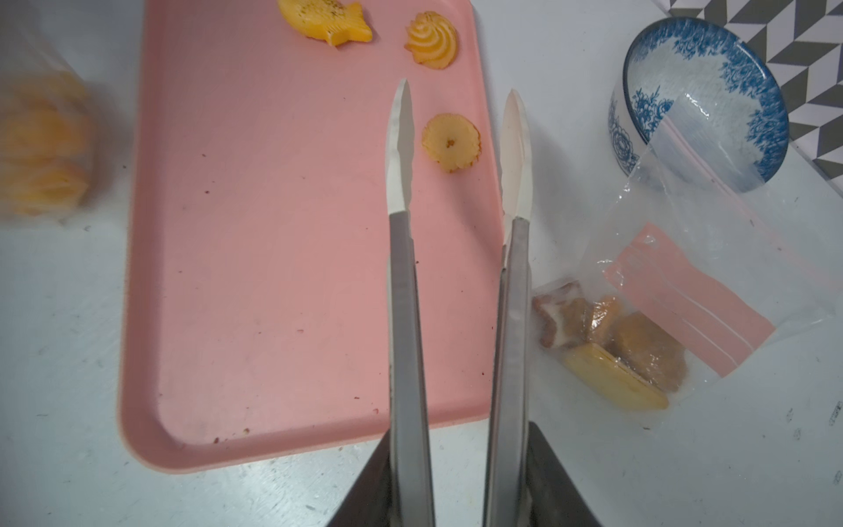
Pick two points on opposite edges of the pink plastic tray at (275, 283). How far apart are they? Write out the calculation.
Physical span ≈ 26.2 cm
Opposite edges: (311, 39), (311, 449)
Span in pixels = 449 − 39 = 410 px
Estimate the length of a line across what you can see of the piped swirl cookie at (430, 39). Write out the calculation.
Physical span ≈ 4.2 cm
Opposite edges: (407, 26), (457, 54)
Span in pixels = √((457 − 407)² + (54 − 26)²) = 57 px
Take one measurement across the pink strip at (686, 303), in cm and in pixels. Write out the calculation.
Physical span ≈ 3.7 cm
Opposite edges: (665, 329), (710, 276)
Span in pixels = √((710 − 665)² + (329 − 276)²) = 70 px
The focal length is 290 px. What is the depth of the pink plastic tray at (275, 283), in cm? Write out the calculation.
Depth = focal length × physical span ÷ span in pixels = 290 × 26.2 ÷ 410 = 18.5 cm
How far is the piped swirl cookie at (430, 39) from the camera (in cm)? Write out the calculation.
Depth = focal length × physical span ÷ span in pixels = 290 × 4.2 ÷ 57 = 21.4 cm
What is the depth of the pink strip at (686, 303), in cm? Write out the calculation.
Depth = focal length × physical span ÷ span in pixels = 290 × 3.7 ÷ 70 = 15.3 cm
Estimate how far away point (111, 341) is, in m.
0.167
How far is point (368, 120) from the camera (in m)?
0.214
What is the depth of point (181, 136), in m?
0.191
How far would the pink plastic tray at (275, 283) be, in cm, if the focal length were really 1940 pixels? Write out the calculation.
Depth = focal length × physical span ÷ span in pixels = 1940 × 26.2 ÷ 410 = 124.0 cm
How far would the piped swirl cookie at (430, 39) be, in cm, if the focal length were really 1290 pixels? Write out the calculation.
Depth = focal length × physical span ÷ span in pixels = 1290 × 4.2 ÷ 57 = 95.1 cm
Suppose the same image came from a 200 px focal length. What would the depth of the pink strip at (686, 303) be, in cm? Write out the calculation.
Depth = focal length × physical span ÷ span in pixels = 200 × 3.7 ÷ 70 = 10.6 cm
